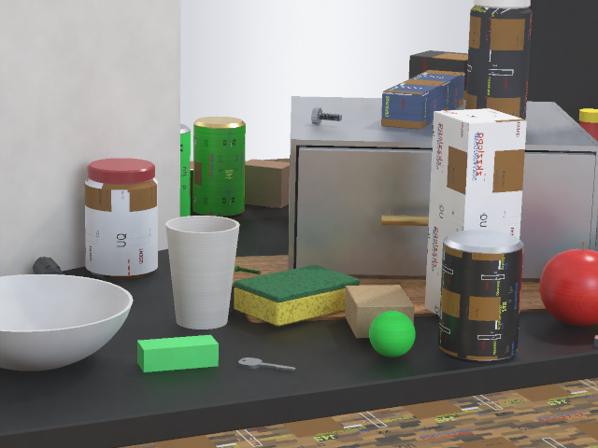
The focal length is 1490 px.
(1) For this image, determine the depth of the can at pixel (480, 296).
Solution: Approximately 1.35 m
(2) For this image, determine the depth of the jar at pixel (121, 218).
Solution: Approximately 1.59 m
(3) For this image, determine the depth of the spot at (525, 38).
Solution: Approximately 1.68 m
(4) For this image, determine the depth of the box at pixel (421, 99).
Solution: Approximately 1.66 m
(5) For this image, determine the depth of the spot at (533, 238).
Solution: Approximately 1.60 m
